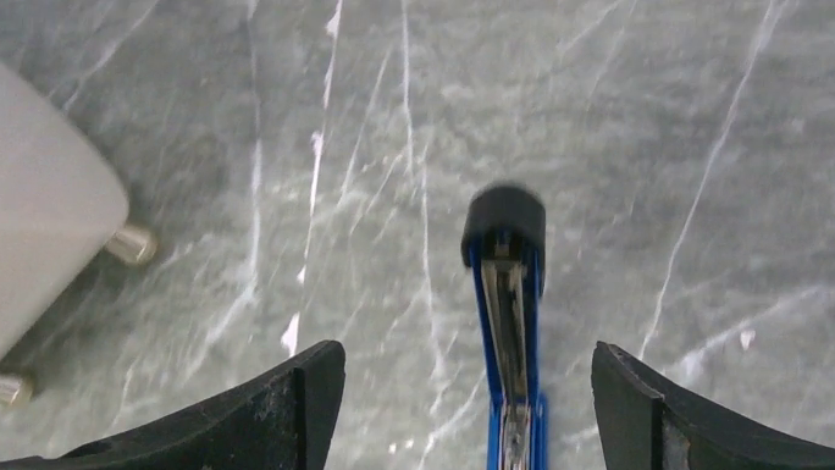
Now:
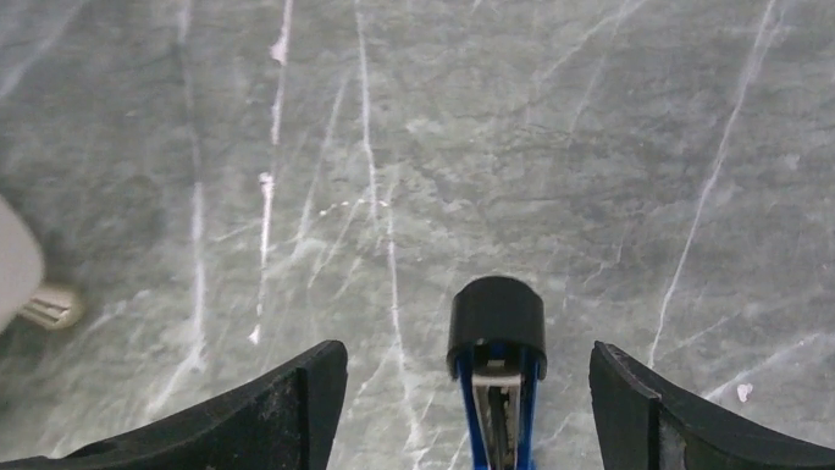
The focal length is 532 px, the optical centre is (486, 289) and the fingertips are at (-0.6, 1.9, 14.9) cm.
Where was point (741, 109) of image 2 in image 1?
[750, 76]
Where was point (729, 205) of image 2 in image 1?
[737, 165]
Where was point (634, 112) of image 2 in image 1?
[649, 79]
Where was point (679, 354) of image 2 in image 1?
[685, 302]
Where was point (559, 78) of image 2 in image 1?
[581, 49]
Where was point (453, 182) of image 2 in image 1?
[482, 141]
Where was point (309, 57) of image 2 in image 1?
[358, 32]
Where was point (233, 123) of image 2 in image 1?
[290, 90]
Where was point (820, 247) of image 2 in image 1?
[824, 205]
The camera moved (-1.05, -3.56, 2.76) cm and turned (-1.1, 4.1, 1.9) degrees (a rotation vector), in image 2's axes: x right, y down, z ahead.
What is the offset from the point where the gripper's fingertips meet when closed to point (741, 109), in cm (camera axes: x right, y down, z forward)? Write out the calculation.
Same point in image 1: (750, 76)
Lens distortion: small
Without the rotation = (750, 76) rotated by (1.1, -4.1, -1.9) degrees = (699, 63)
Disparity in y = 63 - 109 = -46 px
Pixels from centre = 63 - 289 = -226 px
Depth = (focal length * move down - pixels from centre * move ahead) / disparity = (532 * (-3.56) - (-226) * 2.76) / (-46) = (-1893.92 - (-623.76)) / (-46) = -1270.16 / (-46) = 27.6 cm
Right of the camera ~ 13.4 cm
Down from the camera ~ -9.4 cm
From the fingertips = (right, down, depth) - fingertips = (13.4, -9.4, 27.6) - (-0.6, 1.9, 14.9) = (14.0, -11.3, 12.7) cm
Is that point where the fingertips would close? no
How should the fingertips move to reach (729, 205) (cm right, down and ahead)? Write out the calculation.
Same point in image 1: (737, 165)
Lens distortion: small
Without the rotation = (737, 165) rotated by (1.1, -4.1, -1.9) degrees = (689, 151)
Disparity in y = 151 - 205 = -54 px
Pixels from centre = 151 - 289 = -138 px
Depth = (focal length * move down - pixels from centre * move ahead) / disparity = (532 * (-3.56) - (-138) * 2.76) / (-54) = (-1893.92 - (-380.88)) / (-54) = -1513.04 / (-54) = 28.0 cm
Right of the camera = (x - centre x) * depth / focal length = (729 - 486) * 28.0 / 532 = 12.8 cm
Down from the camera = (y - centre y) * depth / focal length = (205 - 289) * 28.0 / 532 = -4.4 cm
From the fingertips = (right, down, depth) - fingertips = (12.8, -4.4, 28.0) - (-0.6, 1.9, 14.9) = (13.4, -6.3, 13.1) cm
Is that point where the fingertips would close? no
